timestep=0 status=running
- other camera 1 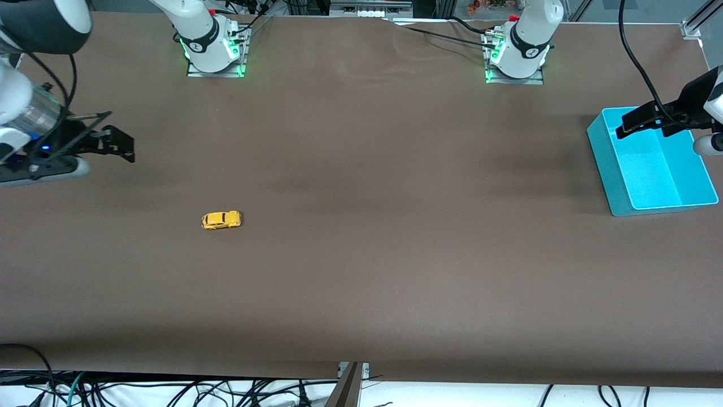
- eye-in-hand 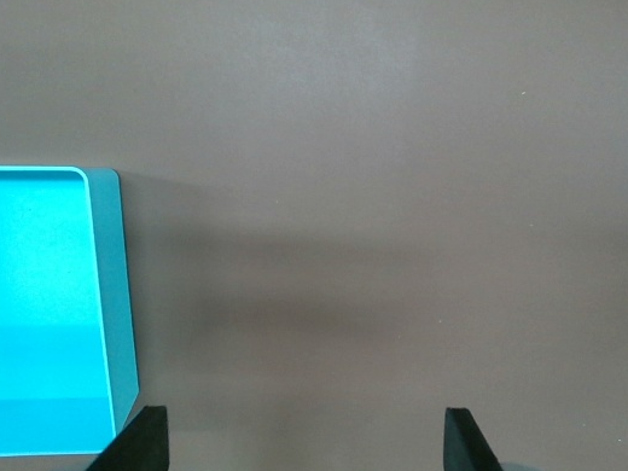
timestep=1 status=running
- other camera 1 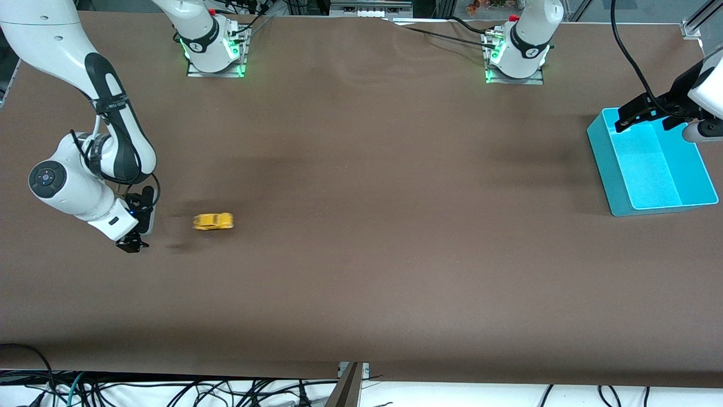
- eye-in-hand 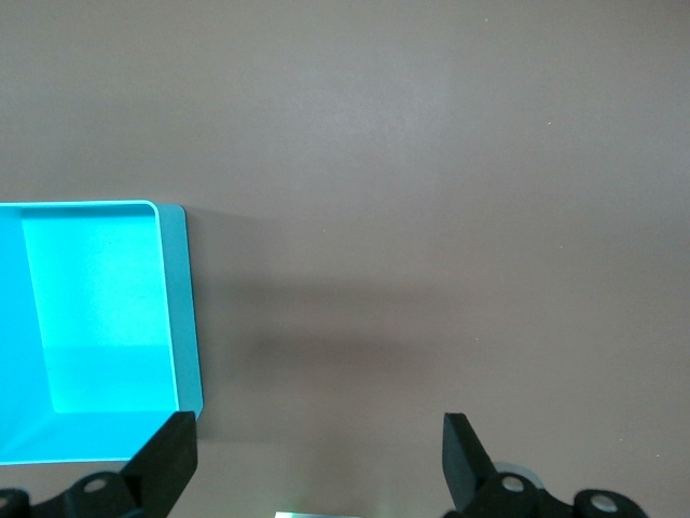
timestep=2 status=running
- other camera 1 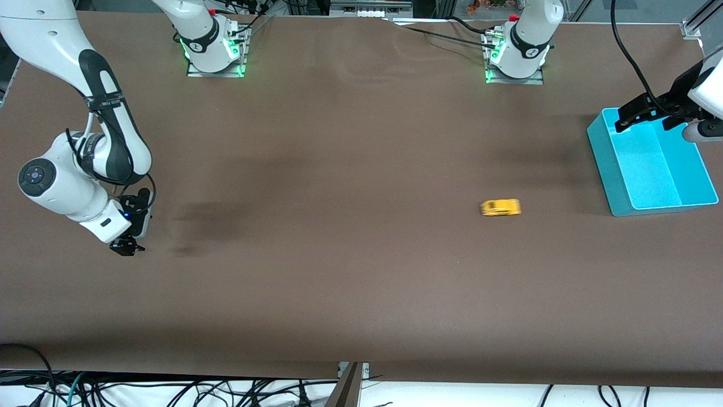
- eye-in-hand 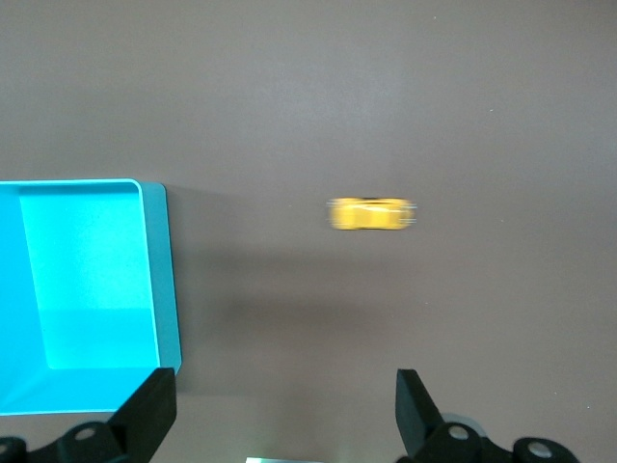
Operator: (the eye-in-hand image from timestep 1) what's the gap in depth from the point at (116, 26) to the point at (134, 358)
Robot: 8.2 centimeters
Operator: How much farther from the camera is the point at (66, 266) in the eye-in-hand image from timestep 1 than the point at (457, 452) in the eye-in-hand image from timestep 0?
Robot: 44.6 centimeters
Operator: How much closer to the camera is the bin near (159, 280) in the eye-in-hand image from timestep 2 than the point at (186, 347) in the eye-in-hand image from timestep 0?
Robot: 10.7 centimeters
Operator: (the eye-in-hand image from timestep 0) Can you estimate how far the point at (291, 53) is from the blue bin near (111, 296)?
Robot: 34.2 centimeters
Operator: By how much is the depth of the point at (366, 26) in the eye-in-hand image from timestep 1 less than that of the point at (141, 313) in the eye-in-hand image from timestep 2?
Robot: 8.0 centimeters
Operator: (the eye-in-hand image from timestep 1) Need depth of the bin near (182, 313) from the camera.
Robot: 53.5 centimeters
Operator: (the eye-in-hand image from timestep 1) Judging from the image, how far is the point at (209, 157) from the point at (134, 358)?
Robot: 31.1 centimeters
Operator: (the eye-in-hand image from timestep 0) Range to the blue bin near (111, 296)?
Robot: 53.1 centimeters
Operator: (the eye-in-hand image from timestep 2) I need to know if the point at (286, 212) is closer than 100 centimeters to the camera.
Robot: Yes
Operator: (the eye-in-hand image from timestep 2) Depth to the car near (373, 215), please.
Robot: 56.1 centimeters
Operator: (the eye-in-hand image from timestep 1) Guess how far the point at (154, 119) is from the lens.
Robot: 54.1 centimeters
